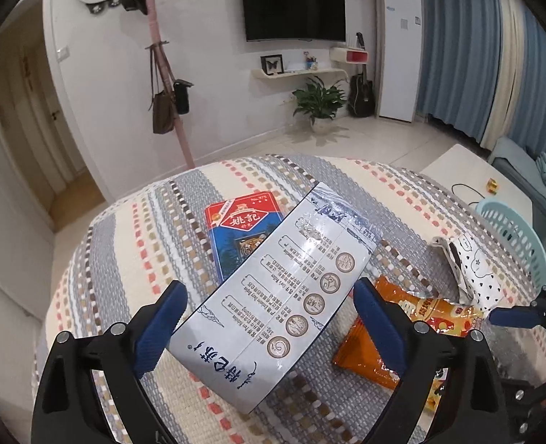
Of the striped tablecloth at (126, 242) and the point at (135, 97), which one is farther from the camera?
point at (135, 97)
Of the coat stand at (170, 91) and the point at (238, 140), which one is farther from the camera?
point at (238, 140)
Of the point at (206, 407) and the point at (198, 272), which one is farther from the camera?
point at (198, 272)
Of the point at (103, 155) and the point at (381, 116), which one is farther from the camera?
point at (381, 116)
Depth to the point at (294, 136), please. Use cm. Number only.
187.9
